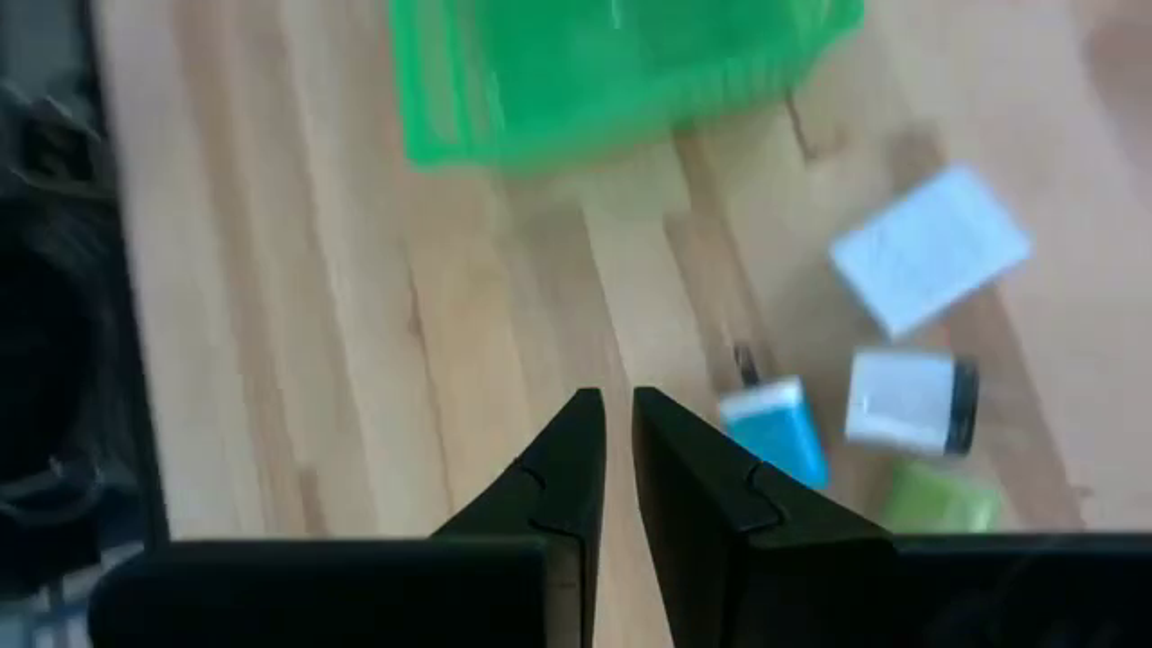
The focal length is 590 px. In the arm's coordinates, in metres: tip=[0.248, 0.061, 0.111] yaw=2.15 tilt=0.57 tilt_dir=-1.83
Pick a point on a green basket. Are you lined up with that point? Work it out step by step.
Green basket: pixel (542, 80)
Where the gripper would land: (728, 387)
Offset right in the image ≈ -0.075 m
Offset up in the image ≈ 0.132 m
Image right, in the arm's axes = (cos(yaw), sin(yaw)) = (cos(2.15), sin(2.15)) = (-0.547, 0.837)
Image up, in the arm's axes = (-sin(yaw), cos(yaw)) = (-0.837, -0.547)
Move = offset right * image right + offset up * image up = -0.075 * (-0.547, 0.837) + 0.132 * (-0.837, -0.547) = (-0.069, -0.135) m
Goal = tip + move = (0.248, 0.061) + (-0.069, -0.135) = (0.179, -0.074) m
Distance to move = sqrt((-0.069)^2 + (-0.135)^2) = 0.152 m
Lined up (within 0.02 m)? 0.152 >= 0.02, so no
